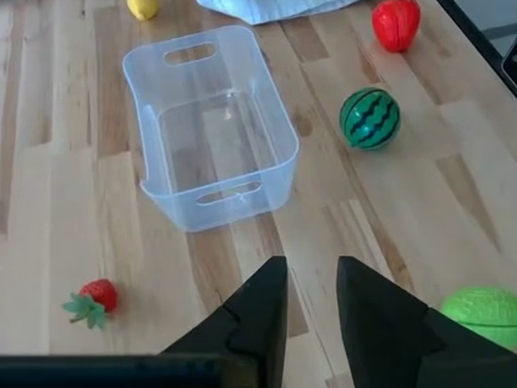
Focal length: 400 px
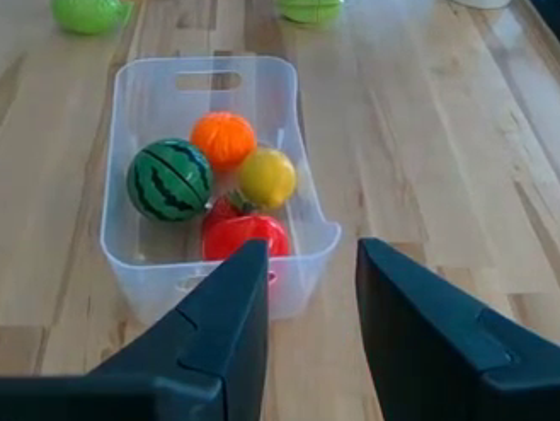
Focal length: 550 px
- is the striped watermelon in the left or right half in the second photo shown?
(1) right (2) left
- (2)
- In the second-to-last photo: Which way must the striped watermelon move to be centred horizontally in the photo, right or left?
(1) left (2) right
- (1)
